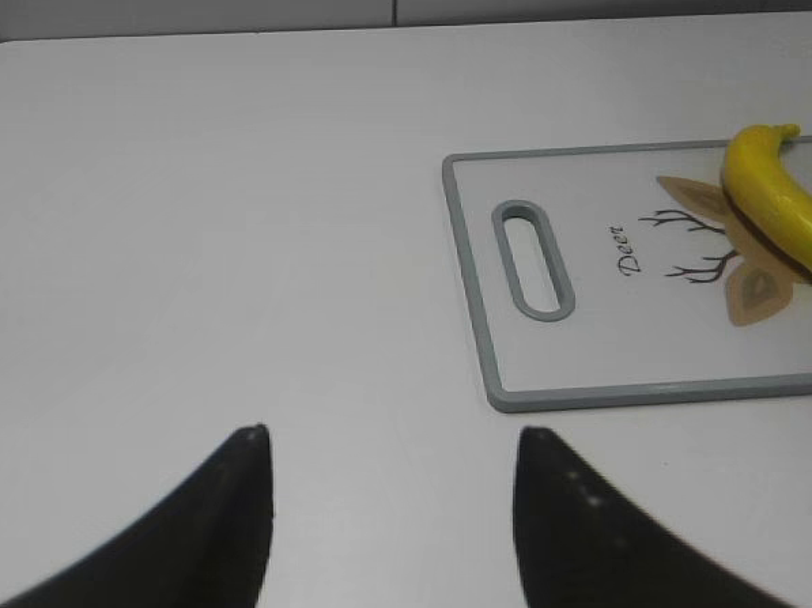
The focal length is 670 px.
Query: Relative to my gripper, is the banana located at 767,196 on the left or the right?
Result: Right
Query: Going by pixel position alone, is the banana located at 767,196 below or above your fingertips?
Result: Above
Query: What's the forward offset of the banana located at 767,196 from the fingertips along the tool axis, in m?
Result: ~0.346 metres
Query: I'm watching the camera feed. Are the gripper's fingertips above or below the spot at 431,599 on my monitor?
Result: Above
